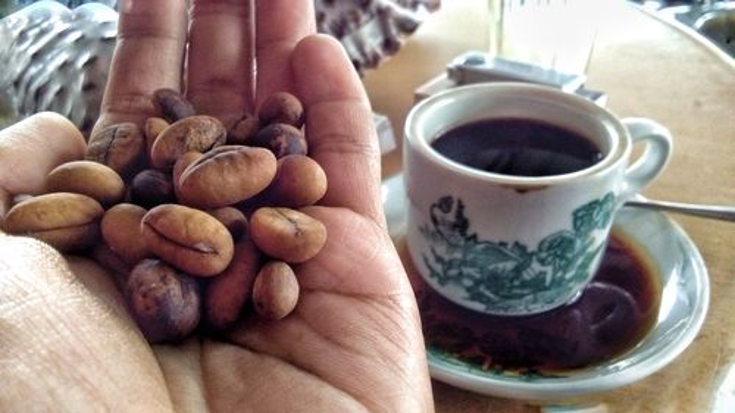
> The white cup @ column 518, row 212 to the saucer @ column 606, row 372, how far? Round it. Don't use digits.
three inches
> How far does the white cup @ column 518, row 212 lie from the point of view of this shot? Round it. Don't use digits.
nineteen inches
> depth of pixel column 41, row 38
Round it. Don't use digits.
twenty-four inches
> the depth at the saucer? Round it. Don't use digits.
eighteen inches
